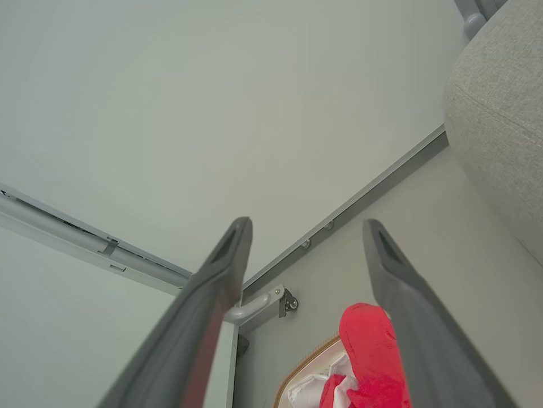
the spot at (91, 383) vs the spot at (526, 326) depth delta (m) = 0.18
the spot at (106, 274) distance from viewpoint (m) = 0.71
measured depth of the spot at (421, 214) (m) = 0.62
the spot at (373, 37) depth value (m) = 0.50
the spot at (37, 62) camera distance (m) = 0.53
